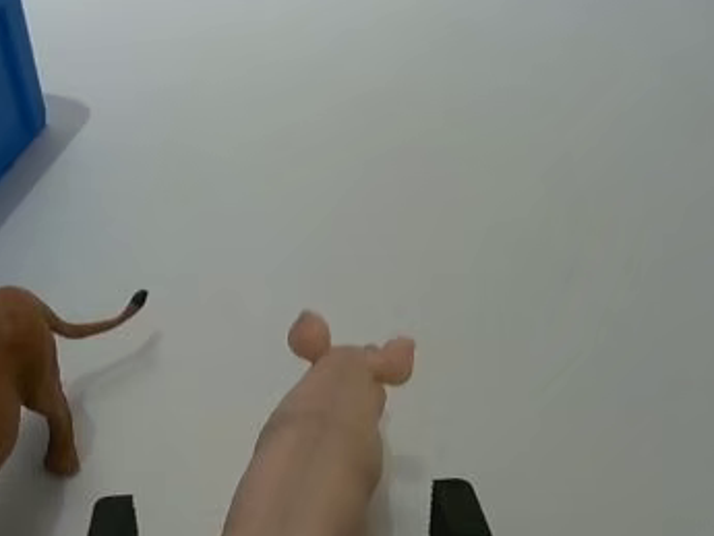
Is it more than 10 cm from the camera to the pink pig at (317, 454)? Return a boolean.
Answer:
true
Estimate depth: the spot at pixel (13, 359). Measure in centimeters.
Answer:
It's 18.6 cm away.
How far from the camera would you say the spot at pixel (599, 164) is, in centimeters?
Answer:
Estimated at 32.3 cm.
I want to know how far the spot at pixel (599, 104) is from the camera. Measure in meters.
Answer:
About 0.354 m from the camera.
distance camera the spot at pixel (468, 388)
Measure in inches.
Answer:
The depth is 9.5 in.
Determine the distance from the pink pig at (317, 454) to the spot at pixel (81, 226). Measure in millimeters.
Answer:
Roughly 154 mm in a straight line.
